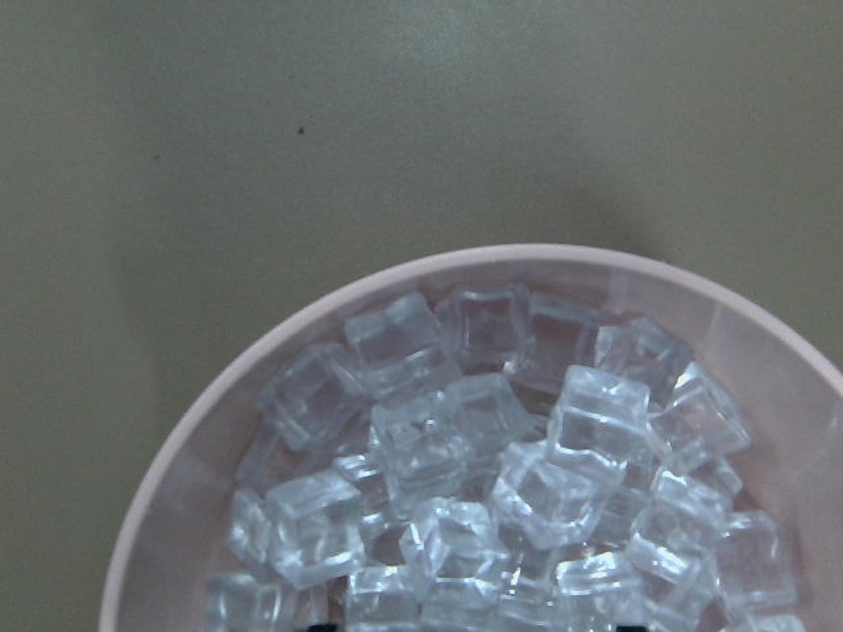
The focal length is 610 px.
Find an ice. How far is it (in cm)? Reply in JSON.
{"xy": [314, 510], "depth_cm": 17.6}
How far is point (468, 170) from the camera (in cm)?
23.1
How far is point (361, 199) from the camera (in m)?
0.231
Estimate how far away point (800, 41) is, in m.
0.233
